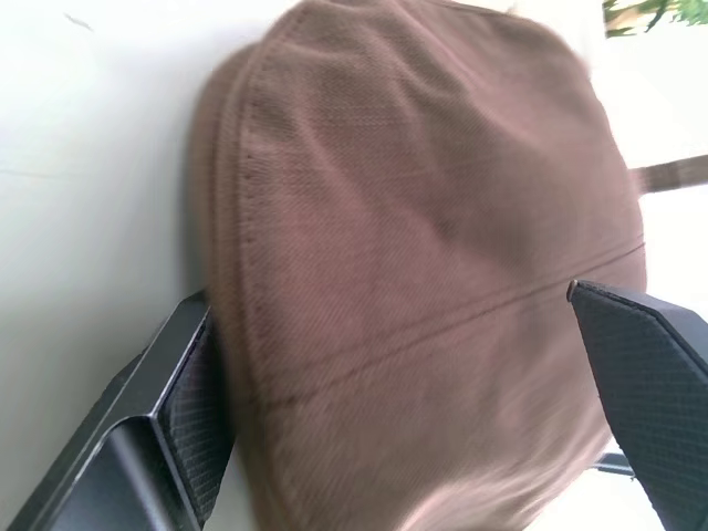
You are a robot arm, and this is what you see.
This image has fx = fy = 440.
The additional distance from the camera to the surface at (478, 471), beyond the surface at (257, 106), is one inch.
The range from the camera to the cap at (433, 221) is four inches.
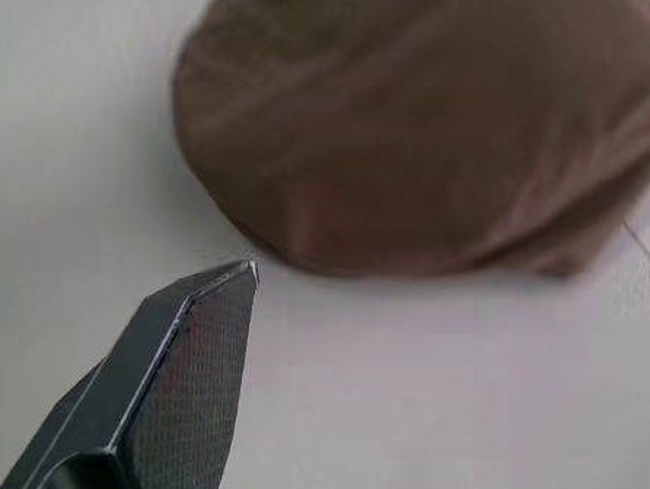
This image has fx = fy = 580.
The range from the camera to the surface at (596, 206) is nine inches.
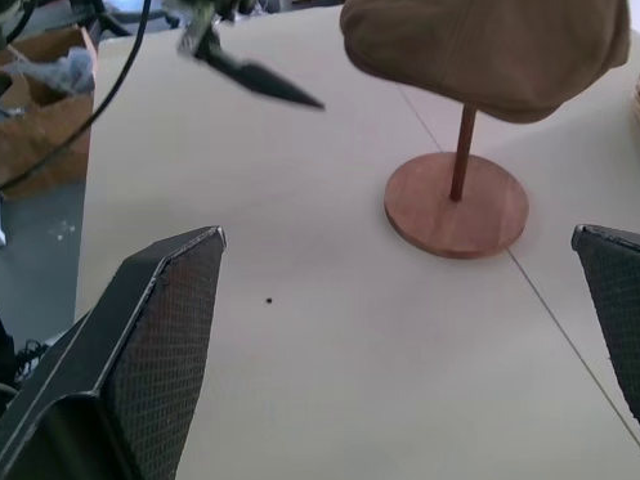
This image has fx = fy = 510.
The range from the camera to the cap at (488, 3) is twelve inches.
